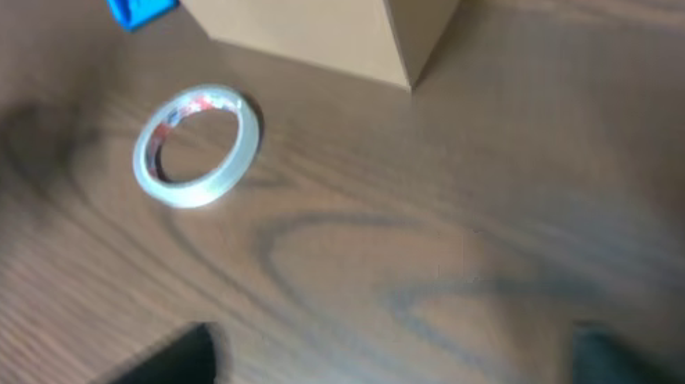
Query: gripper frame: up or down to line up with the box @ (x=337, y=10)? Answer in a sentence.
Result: For pointing at the box @ (x=337, y=10), the required vertical shift in the tool frame is up.
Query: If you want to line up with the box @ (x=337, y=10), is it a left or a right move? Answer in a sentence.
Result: Aligning the TCP with the box @ (x=337, y=10) requires a shift to the left.
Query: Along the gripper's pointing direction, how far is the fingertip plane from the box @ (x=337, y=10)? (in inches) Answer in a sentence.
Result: The remaining forward travel before the fingers are even with the box @ (x=337, y=10) is 8.6 inches.
